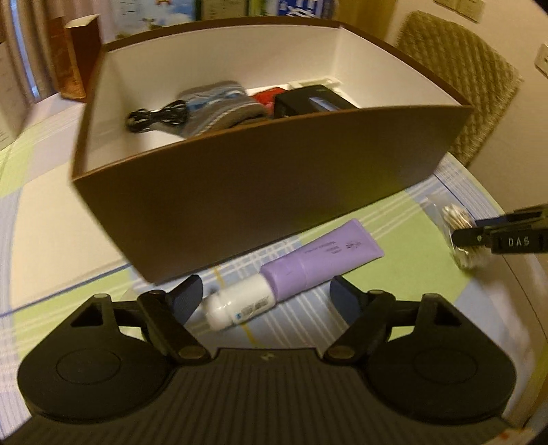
**I'm trying to tell which is farther from the camera, the striped sock seen at (219, 105) or the white cap seen at (241, 301).**
the striped sock

**Before the grasp: does the white cap seen at (241, 301) fit within a 1.2 centimetres grip aperture?**
no

**How far is the brown box seen at (274, 191) from where the picture was taken? Use cm. No need to be exact. Spell it out.**
fifteen centimetres

